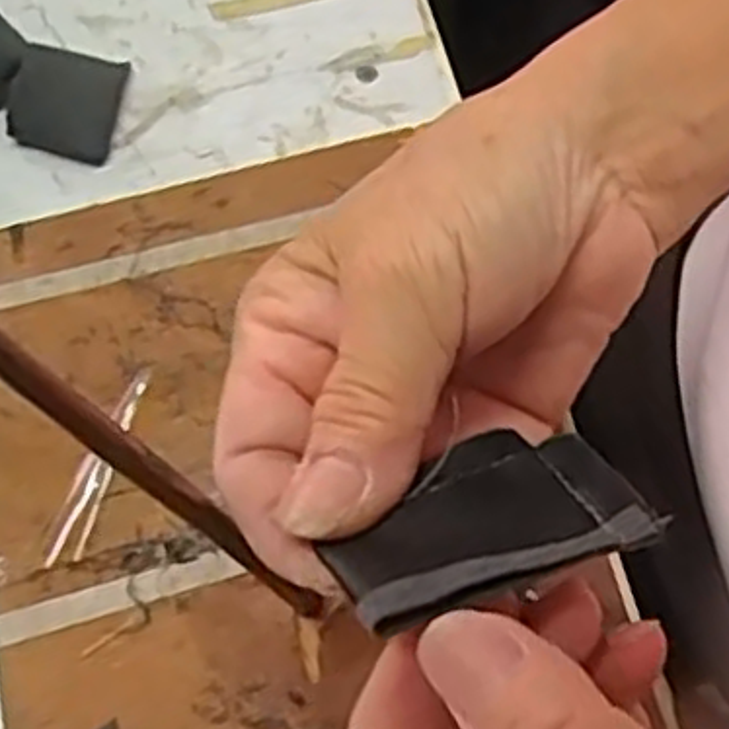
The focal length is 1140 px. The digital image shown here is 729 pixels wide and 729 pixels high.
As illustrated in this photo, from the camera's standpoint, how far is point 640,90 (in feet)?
0.800

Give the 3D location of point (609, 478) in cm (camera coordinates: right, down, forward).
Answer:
(4.6, 2.1, 21.0)

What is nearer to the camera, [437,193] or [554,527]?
[554,527]

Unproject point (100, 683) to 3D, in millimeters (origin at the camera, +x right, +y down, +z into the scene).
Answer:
(-73, 90, 349)

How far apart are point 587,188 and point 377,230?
0.151 feet

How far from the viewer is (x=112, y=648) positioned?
35.2 centimetres

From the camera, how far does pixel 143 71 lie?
0.443 meters

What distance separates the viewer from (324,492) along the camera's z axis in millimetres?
213

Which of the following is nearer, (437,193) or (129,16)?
(437,193)

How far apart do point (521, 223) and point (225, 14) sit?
10.45 inches

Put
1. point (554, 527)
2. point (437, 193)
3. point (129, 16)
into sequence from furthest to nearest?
1. point (129, 16)
2. point (437, 193)
3. point (554, 527)

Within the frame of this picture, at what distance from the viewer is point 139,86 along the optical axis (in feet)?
1.442

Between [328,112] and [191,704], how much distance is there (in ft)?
0.694

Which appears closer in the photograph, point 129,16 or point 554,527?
point 554,527

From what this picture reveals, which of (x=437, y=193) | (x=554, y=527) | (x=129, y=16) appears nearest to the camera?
(x=554, y=527)

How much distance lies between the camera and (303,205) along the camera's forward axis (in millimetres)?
399

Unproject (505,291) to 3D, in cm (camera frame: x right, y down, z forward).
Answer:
(2.8, -1.5, 22.3)

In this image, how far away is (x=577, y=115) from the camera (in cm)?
23.6

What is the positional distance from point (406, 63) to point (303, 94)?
0.041 meters

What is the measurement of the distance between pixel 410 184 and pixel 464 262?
0.069 ft

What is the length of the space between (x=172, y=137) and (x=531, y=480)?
260mm

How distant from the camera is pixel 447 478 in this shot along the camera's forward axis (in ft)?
0.730

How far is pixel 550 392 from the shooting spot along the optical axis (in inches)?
10.07
